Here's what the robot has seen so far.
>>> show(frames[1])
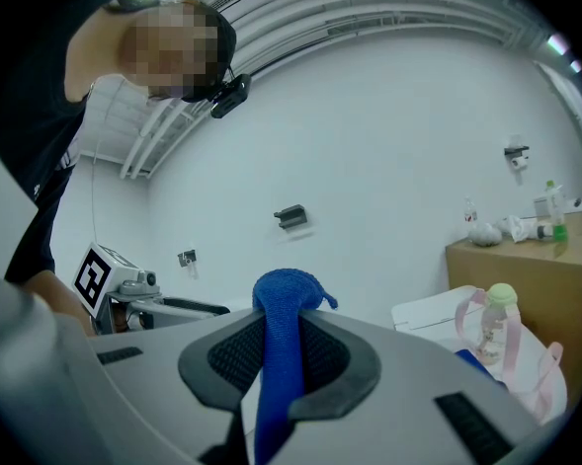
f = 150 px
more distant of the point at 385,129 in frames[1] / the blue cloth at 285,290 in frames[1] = the point at 385,129 in frames[1]
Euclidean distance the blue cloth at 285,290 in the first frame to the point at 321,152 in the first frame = 100 centimetres
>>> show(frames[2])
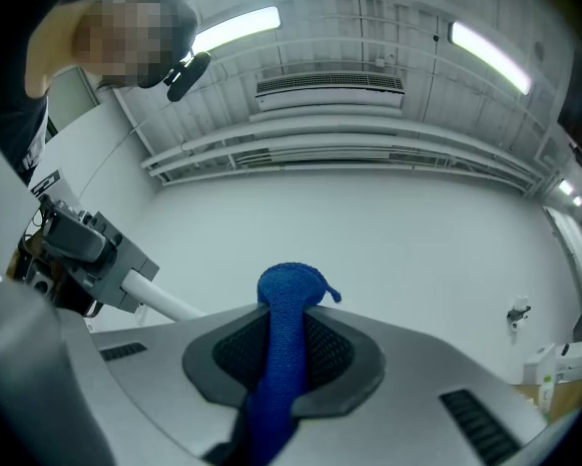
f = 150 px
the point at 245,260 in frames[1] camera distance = 108 centimetres
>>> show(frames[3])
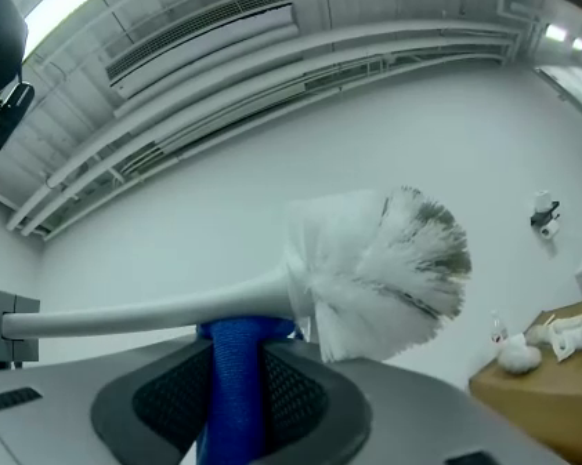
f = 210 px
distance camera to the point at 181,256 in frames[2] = 112 centimetres
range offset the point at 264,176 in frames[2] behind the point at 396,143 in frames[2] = 50 centimetres
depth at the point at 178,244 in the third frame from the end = 143 centimetres
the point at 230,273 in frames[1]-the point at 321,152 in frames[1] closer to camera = the point at 321,152 in frames[1]
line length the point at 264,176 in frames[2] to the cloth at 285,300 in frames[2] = 167 centimetres
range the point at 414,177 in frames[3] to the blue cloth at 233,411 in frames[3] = 137 centimetres
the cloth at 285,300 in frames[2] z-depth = 9 centimetres
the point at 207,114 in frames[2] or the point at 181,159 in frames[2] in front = the point at 207,114 in frames[2]
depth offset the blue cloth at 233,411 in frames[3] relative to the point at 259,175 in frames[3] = -124 centimetres
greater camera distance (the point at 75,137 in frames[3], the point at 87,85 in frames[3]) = the point at 75,137 in frames[3]
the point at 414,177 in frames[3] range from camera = 116 centimetres
